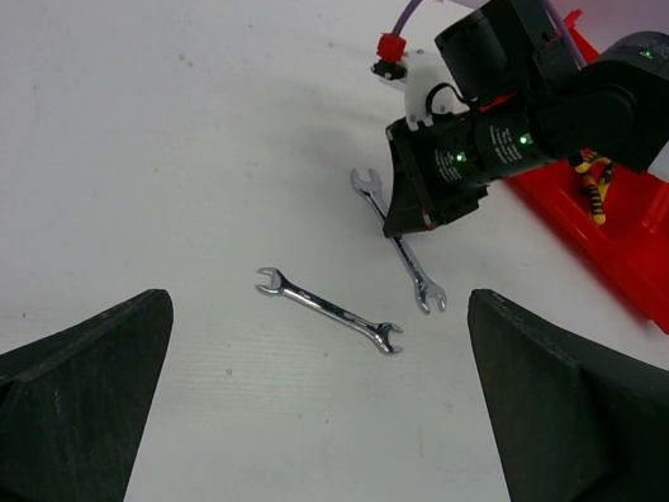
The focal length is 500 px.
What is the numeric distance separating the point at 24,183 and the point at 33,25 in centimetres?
16.2

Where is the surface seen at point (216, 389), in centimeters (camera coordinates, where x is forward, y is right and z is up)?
(38.0, -9.1, -10.6)

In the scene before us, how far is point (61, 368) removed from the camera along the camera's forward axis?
93mm

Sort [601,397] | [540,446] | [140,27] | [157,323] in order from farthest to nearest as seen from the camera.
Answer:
1. [140,27]
2. [157,323]
3. [540,446]
4. [601,397]

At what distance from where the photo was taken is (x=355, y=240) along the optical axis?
482 millimetres

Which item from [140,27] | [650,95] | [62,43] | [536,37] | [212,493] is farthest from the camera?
[140,27]

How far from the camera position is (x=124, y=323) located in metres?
0.119

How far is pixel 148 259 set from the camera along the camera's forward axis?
0.398 m

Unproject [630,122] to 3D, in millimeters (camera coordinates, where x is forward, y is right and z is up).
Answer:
(283, 172, 75)

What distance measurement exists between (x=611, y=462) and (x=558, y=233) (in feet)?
1.903

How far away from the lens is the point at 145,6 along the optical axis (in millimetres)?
495

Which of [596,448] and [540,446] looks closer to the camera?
[596,448]

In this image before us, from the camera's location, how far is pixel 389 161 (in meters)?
0.541

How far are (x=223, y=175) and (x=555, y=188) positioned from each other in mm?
377

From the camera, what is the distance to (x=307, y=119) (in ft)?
1.703

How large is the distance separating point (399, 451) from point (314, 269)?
0.566 feet

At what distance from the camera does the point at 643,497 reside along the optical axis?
0.217ft

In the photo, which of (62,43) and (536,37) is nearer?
(536,37)

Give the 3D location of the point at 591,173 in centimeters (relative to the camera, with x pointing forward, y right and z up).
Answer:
(61.1, 32.0, 9.7)

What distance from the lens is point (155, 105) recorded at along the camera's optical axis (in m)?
0.455

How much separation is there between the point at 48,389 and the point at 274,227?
368 millimetres

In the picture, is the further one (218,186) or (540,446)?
(218,186)

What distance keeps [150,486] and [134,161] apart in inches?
10.15
